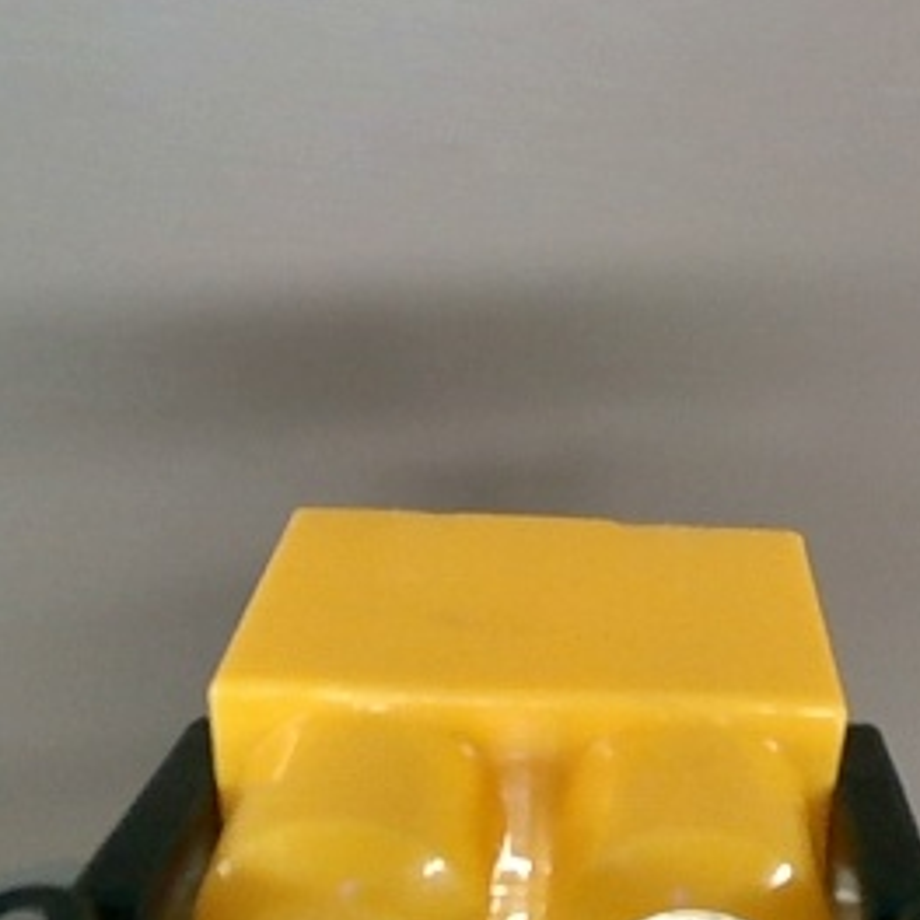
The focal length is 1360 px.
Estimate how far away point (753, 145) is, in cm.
31.0
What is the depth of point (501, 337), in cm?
30.5
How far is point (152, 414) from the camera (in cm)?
29.2
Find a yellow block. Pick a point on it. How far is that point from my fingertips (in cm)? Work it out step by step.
Where the fingertips would meet: at (534, 783), depth ~ 16.4 cm
Yellow block: at (519, 729), depth ~ 13.0 cm
Ahead = object depth - fingertip depth = 13.0 - 16.4 = -3.4 cm
Right of the fingertips ~ 0.1 cm
Down from the fingertips ~ -1.8 cm
Total distance = sqrt(ahead**2 + right**2 + down**2) = sqrt((-3.4)**2 + 0.1**2 + (-1.8)**2) = 3.8 cm
